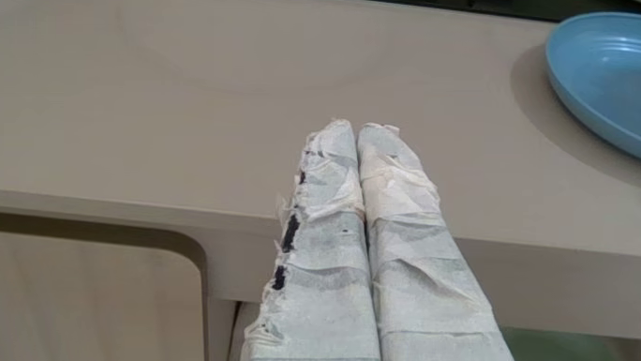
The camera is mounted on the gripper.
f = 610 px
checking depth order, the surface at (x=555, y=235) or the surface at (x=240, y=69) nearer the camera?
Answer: The surface at (x=555, y=235).
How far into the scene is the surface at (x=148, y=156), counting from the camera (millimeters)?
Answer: 364 mm.
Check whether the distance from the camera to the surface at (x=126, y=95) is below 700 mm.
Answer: Yep.
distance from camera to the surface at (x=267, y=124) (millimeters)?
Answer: 401 mm.
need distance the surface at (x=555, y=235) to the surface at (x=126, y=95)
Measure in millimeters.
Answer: 284 mm.
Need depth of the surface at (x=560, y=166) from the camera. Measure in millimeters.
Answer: 405 mm.
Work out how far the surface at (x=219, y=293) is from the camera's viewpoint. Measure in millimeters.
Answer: 400 mm.
